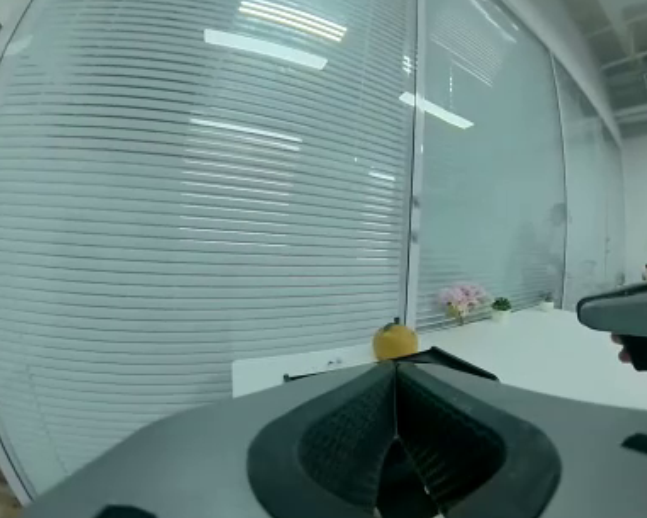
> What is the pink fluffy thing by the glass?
It is a bunch of pink flowers.
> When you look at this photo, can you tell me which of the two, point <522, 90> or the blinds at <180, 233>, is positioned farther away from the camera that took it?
The farther one is point <522, 90>.
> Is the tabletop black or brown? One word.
White
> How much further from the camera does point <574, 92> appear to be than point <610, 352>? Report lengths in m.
That's about 0.650 metres.
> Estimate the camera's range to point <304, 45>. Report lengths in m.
Somewhere near 0.513 metres.
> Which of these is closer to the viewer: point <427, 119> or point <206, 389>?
Should be point <206, 389>.
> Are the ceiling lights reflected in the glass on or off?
The lights are on.
